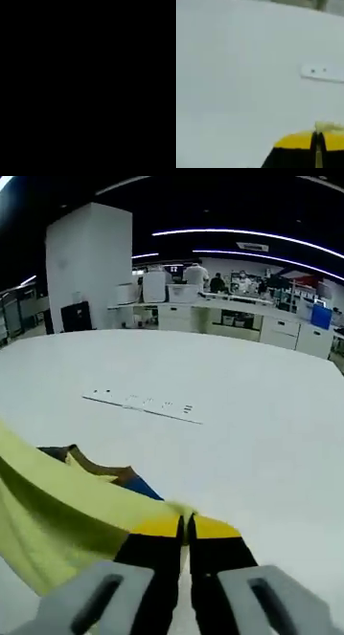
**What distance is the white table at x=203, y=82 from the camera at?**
roughly 13.1 in

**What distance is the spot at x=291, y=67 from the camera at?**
roughly 15.3 in

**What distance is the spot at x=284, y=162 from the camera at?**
roughly 3.2 in

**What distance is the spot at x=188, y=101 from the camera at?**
roughly 11.5 in

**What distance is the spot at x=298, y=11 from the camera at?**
roughly 29.1 in

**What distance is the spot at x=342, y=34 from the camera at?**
roughly 22.4 in

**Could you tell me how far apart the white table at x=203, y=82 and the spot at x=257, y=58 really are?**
roughly 6.0 in

